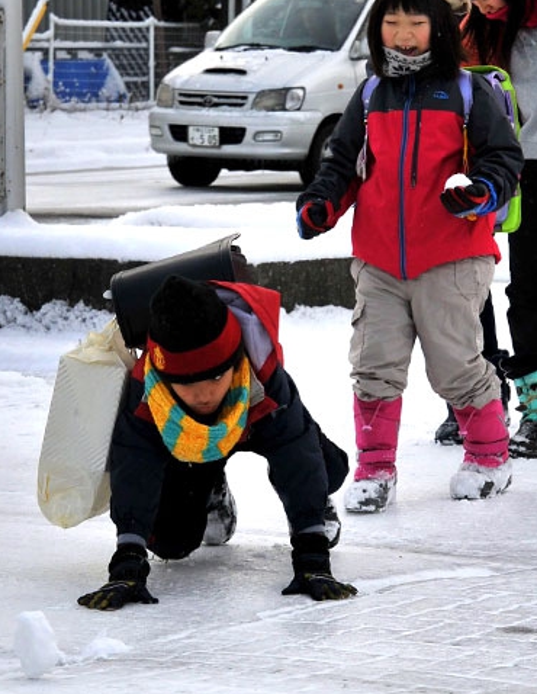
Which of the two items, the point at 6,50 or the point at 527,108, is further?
the point at 6,50

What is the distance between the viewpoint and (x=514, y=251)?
6.64 meters

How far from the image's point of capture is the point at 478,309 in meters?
5.69

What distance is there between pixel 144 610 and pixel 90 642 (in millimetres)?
327

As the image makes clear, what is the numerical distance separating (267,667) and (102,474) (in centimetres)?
96

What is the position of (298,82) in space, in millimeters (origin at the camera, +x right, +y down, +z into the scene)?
(239, -2135, 17188)

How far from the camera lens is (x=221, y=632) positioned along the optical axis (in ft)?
14.5

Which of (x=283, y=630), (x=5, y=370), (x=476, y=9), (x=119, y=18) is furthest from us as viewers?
(x=119, y=18)

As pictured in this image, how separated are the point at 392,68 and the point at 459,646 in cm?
193

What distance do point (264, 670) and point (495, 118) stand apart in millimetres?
2028

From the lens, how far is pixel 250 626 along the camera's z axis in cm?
445

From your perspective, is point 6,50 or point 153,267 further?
point 6,50

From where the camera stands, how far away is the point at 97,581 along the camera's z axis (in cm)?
489

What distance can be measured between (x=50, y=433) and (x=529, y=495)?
1.51m

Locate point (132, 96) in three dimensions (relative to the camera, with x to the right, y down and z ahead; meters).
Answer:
(-2.04, -3.75, 31.95)

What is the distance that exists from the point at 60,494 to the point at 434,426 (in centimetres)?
230

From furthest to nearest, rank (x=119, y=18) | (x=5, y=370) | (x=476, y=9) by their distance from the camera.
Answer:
(x=119, y=18), (x=5, y=370), (x=476, y=9)

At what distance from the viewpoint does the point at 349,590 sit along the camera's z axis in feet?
15.4

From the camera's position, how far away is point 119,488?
4.79m

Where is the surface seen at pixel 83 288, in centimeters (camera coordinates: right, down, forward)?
(-75, -24, 874)

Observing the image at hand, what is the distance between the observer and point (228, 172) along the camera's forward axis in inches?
805

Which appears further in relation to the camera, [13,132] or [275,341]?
[13,132]

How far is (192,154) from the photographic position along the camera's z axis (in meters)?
17.6
